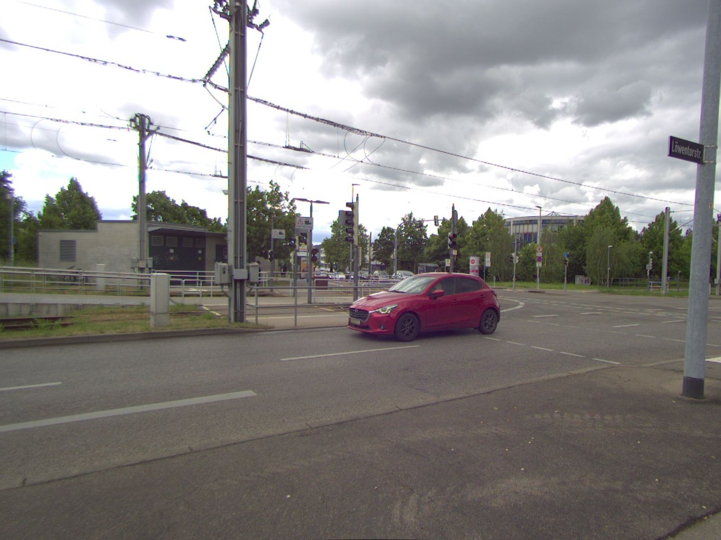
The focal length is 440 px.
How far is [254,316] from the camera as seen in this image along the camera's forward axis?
13.0 m

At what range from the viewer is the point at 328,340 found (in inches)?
348

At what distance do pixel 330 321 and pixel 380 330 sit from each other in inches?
69.7

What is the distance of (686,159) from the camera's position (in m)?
4.85

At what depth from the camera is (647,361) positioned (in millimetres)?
7282

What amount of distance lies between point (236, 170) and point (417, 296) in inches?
216

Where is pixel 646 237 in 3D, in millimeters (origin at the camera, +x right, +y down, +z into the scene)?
(43565, -4761, 65809)

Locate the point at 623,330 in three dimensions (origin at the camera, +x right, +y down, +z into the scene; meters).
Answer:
(6.82, 1.52, 11.23)

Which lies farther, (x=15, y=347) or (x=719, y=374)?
(x=15, y=347)

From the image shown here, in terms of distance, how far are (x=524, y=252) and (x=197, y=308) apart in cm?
6205

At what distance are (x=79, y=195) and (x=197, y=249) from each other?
19575mm

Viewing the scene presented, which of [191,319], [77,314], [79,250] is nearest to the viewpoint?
[191,319]

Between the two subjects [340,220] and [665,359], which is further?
[340,220]

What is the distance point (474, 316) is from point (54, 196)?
1742 inches

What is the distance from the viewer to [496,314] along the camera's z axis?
11.0 meters

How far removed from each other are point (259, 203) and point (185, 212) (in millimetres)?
31758

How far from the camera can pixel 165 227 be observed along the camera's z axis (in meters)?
28.0

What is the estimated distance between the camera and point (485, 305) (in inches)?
428

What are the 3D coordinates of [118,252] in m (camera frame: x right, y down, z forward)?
(-14.72, -1.04, 27.68)

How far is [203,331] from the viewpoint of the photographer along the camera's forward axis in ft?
32.2

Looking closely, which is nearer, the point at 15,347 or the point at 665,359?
the point at 665,359

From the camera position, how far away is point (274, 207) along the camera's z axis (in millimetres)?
31601

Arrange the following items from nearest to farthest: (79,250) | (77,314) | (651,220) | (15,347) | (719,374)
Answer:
(719,374)
(15,347)
(77,314)
(79,250)
(651,220)
